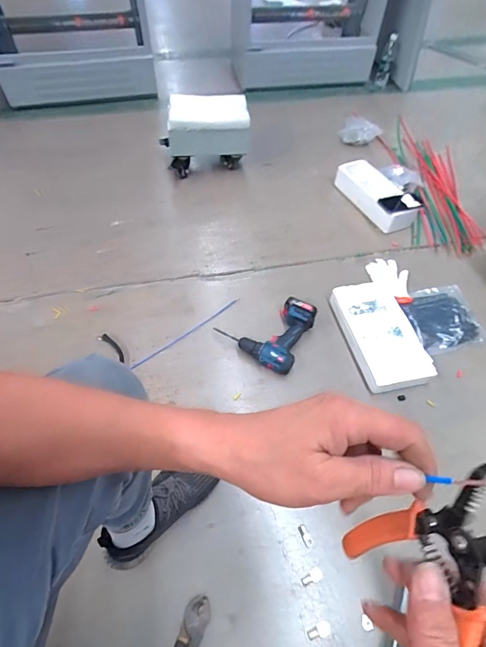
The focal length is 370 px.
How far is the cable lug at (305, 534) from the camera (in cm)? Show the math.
Opposite edges: (300, 525), (310, 547)
Physical span ≈ 5.1 cm
Apparent span = √((310 − 300)² + (547 − 525)²) = 24 px
Depth = focal length × physical span ÷ apparent span = 370 × 5.1 ÷ 24 = 78.6 cm
